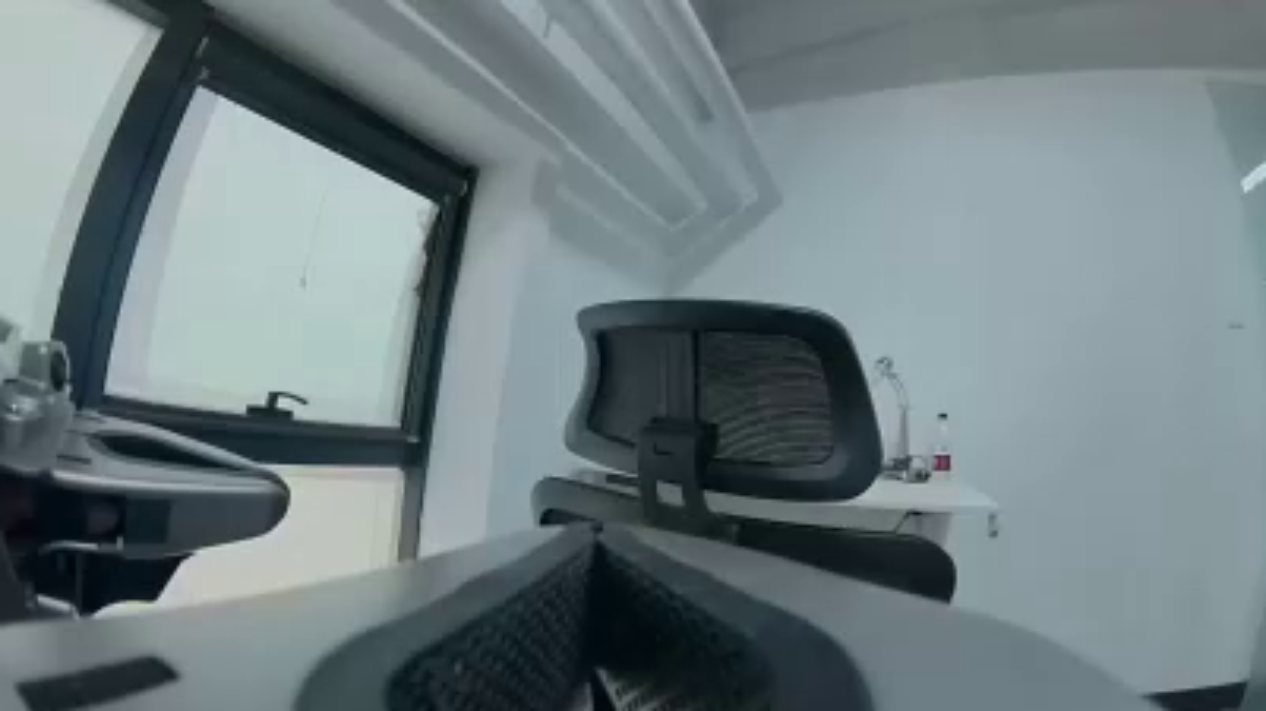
Any idea how wide the backrest at pixel 771,380 is?
a: 6.8 inches
b: 13.8 inches
Answer: a: 6.8 inches
From the camera, how far is the backrest at pixel 771,380?
a: 31.6 inches
b: 16.6 inches
Answer: b: 16.6 inches
